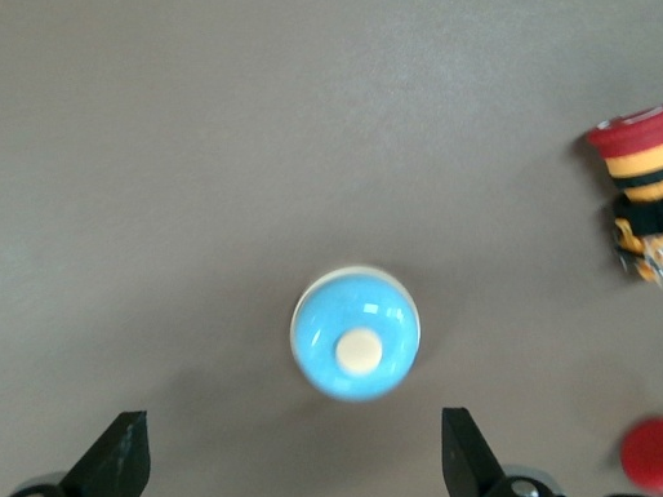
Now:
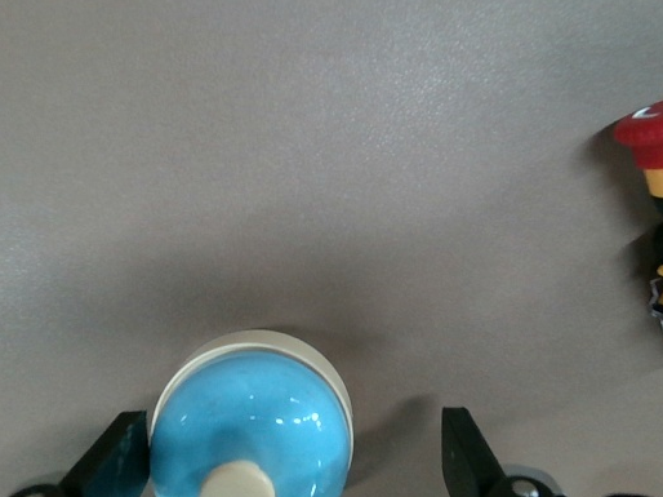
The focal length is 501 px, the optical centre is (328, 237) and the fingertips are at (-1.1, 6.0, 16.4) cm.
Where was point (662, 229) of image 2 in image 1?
[618, 197]
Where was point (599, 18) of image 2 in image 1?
[577, 65]
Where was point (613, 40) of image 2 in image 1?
[587, 79]
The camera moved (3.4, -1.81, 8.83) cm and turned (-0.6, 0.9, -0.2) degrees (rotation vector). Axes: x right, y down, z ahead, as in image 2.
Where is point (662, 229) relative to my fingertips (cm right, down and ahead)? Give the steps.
Match in image 1: (618, 197)
Lens distortion: small
Corrected for the turn = (618, 197) rotated by (0.6, -0.9, 0.2) degrees = (608, 193)
Parallax in x = 608 − 662 = -54 px
Pixels from centre = 608 − 328 = 280 px
Depth = (focal length × move right − pixels from centre × move ahead) ÷ parallax = (501 × 3.4 − 280 × 8.83) ÷ (-54) = (1703.4 − 2472.4) ÷ (-54) = -769 ÷ (-54) = 14.2 cm
Right of the camera ≈ 9.6 cm
Down from the camera ≈ -0.2 cm
From the fingertips = (right, down, depth) − fingertips = (9.6, -0.2, 14.2) − (-1.1, 6.0, 16.4) = (10.7, -6.2, -2.2) cm
Is that point where the fingertips would close? no
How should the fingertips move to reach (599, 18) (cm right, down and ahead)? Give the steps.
Match in image 1: (577, 65)
Lens distortion: small
Corrected for the turn = (577, 65) rotated by (0.6, -0.9, 0.2) degrees = (569, 61)
Parallax in y = 61 − 18 = 43 px
Pixels from centre = 61 − 237 = -176 px
Depth = (focal length × move down − pixels from centre × move ahead) ÷ parallax = (501 × (-1.81) − (-176) × 8.83) ÷ 43 = (-906.81 − (-1554.08)) ÷ 43 = 647.27 ÷ 43 = 15.1 cm
Right of the camera = (x − centre x) × depth ÷ focal length = (599 − 328) × 15.1 ÷ 501 = 8.2 cm
Down from the camera = (y − centre y) × depth ÷ focal length = (18 − 237) × 15.1 ÷ 501 = -6.6 cm
From the fingertips = (right, down, depth) − fingertips = (8.2, -6.6, 15.1) − (-1.1, 6.0, 16.4) = (9.3, -12.6, -1.3) cm
Is that point where the fingertips would close? no
